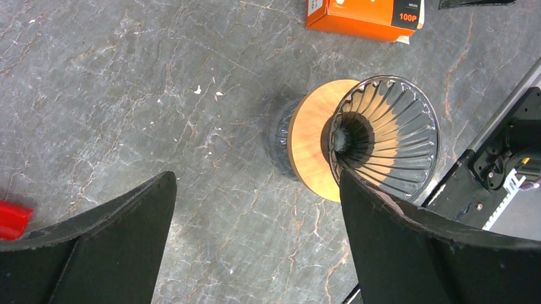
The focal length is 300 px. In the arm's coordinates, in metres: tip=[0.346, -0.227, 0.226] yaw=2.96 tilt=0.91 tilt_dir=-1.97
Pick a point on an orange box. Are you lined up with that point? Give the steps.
Orange box: at (360, 7)
Going straight down, the gripper lands at: (211, 157)
Gap right in the image ≈ 0.169 m
Gap up in the image ≈ 0.175 m
Image right, in the arm's axes = (cos(yaw), sin(yaw)) = (cos(2.96), sin(2.96)) = (-0.984, 0.181)
Image up, in the arm's axes = (-sin(yaw), cos(yaw)) = (-0.181, -0.984)
Move = gap right · image right + gap up · image up = 0.169 · (-0.984, 0.181) + 0.175 · (-0.181, -0.984) = (-0.198, -0.142) m
Goal = tip + move = (0.346, -0.227) + (-0.198, -0.142) = (0.148, -0.369) m
Distance to move = √((-0.198)² + (-0.142)²) = 0.244 m
Lined up (within 0.02 m)? 0.244 ≥ 0.02, so no
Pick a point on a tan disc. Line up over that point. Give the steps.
Tan disc: at (318, 104)
Going straight down, the gripper lands at: (211, 157)
Gap right in the image ≈ 0.090 m
Gap up in the image ≈ 0.053 m
Image right, in the arm's axes = (cos(yaw), sin(yaw)) = (cos(2.96), sin(2.96)) = (-0.984, 0.181)
Image up, in the arm's axes = (-sin(yaw), cos(yaw)) = (-0.181, -0.984)
Move = gap right · image right + gap up · image up = 0.090 · (-0.984, 0.181) + 0.053 · (-0.181, -0.984) = (-0.098, -0.036) m
Goal = tip + move = (0.346, -0.227) + (-0.098, -0.036) = (0.248, -0.263) m
Distance to move = √((-0.098)² + (-0.036)²) = 0.104 m
Lined up to begin with (within 0.02 m)? 0.104 ≥ 0.02, so no
